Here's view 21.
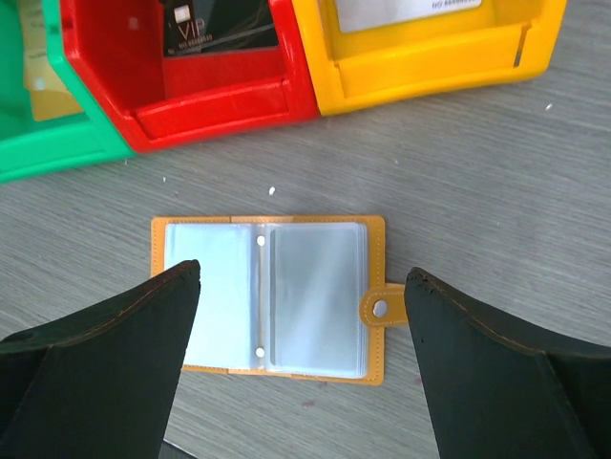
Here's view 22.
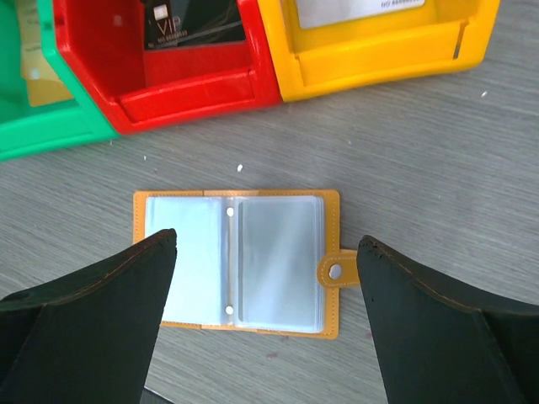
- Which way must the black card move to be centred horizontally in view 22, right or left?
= right
